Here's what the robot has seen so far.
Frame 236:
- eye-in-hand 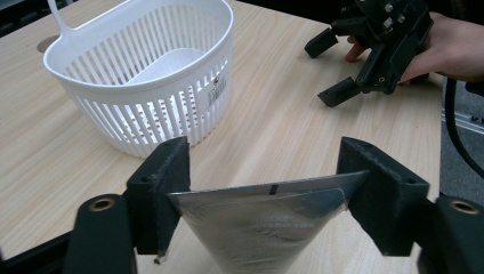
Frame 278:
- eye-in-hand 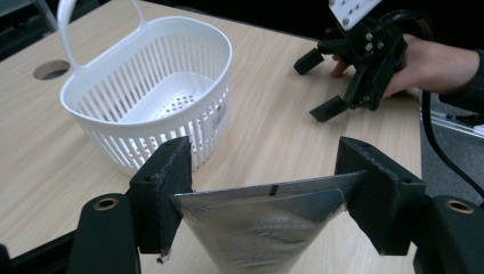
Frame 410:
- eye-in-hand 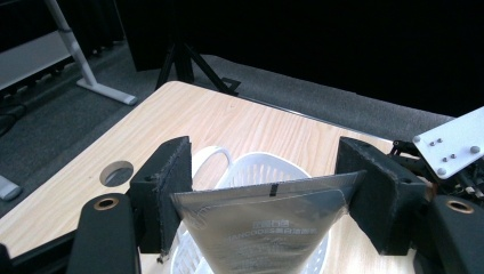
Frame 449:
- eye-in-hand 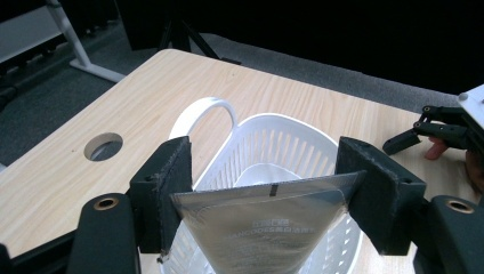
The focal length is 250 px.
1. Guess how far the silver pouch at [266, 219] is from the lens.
7.4 cm
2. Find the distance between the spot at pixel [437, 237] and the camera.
5.7 cm
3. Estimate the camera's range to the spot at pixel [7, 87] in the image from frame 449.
145.4 cm
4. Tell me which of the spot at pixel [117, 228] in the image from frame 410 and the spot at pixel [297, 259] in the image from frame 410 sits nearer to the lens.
The spot at pixel [117, 228] in the image from frame 410
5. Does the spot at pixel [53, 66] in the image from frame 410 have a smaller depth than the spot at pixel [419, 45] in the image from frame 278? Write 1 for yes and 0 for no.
0
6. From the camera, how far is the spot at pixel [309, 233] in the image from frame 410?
8.0 cm
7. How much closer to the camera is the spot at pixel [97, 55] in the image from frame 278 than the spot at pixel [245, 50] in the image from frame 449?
130.1 cm
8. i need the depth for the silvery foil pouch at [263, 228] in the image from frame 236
7.7 cm
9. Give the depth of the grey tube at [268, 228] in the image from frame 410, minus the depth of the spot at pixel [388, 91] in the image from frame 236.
-16.4 cm
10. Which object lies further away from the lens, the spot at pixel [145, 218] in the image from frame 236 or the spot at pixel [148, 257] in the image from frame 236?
The spot at pixel [148, 257] in the image from frame 236
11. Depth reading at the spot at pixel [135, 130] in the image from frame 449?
35.0 cm
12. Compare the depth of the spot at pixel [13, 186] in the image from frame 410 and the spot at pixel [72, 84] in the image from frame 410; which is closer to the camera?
The spot at pixel [13, 186] in the image from frame 410
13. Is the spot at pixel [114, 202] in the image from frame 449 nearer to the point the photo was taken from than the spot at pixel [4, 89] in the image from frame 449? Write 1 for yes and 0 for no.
1
